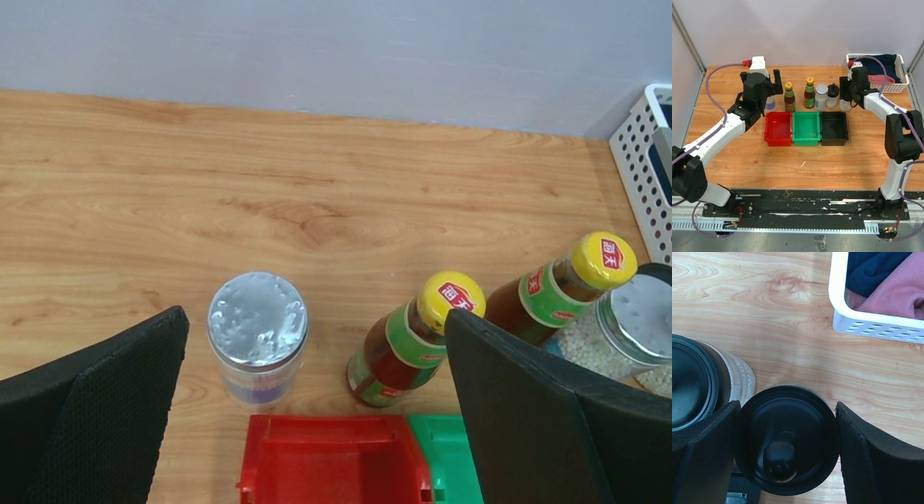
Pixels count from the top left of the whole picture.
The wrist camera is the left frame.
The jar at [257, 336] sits 25 cm from the camera.
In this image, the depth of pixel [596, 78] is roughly 50 cm.
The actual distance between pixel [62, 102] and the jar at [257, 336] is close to 41 cm.
